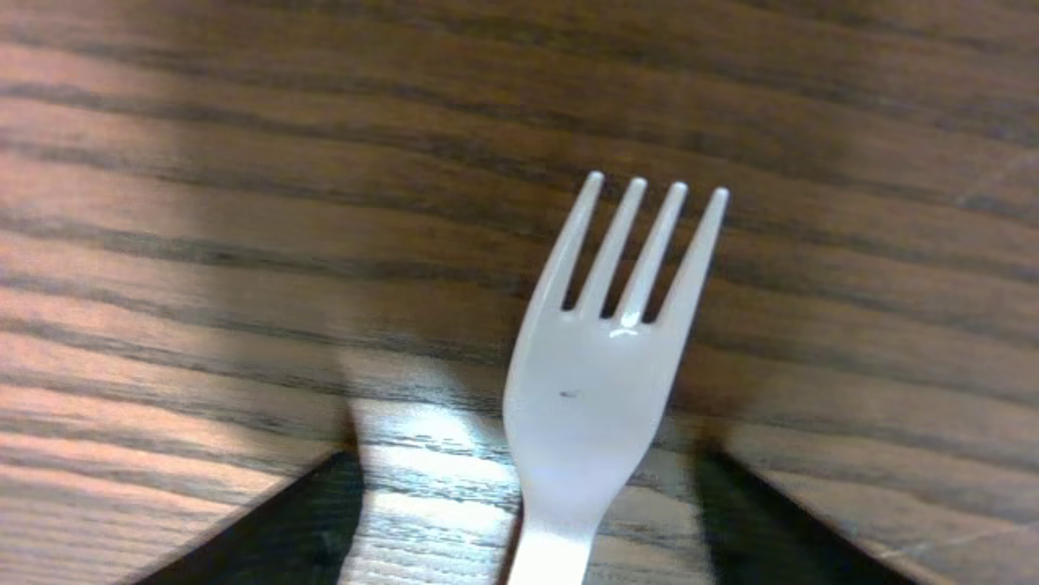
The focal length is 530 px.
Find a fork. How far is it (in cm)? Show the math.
Pixel: (593, 366)
Edge pixels: (513, 353), (664, 401)
Span in pixels = √((664 − 513)² + (401 − 353)²) = 158 px
Physical span ≈ 2.8 cm
Depth = focal length × physical span / span in pixels = 530 × 2.8 / 158 = 9.4 cm
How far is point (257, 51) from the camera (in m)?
0.071
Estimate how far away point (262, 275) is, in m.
0.084
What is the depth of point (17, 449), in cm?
9.7
